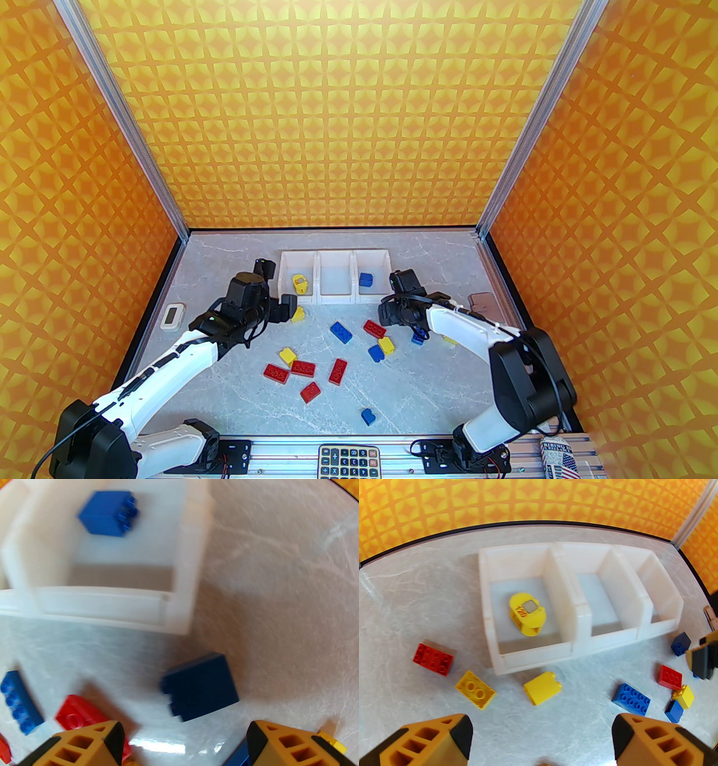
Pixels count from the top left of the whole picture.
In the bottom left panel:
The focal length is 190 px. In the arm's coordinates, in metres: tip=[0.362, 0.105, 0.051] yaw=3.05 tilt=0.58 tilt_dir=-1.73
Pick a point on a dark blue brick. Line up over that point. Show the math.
Dark blue brick: at (199, 690)
Spot straight below the gripper: (183, 716)
Offset right in the image ≈ 0.009 m
Offset up in the image ≈ 0.017 m
Image right, in the arm's axes = (cos(yaw), sin(yaw)) = (cos(3.05), sin(3.05)) = (-0.996, 0.091)
Image up, in the arm's axes = (-sin(yaw), cos(yaw)) = (-0.091, -0.996)
Move = offset right * image right + offset up * image up = 0.009 * (-0.996, 0.091) + 0.017 * (-0.091, -0.996) = (-0.011, -0.016) m
Target = tip + move = (0.362, 0.105) + (-0.011, -0.016) = (0.351, 0.089) m
Distance to move = sqrt((-0.011)^2 + (-0.016)^2) = 0.019 m
Lined up before the move (within 0.02 m)? 0.019 < 0.02, so yes
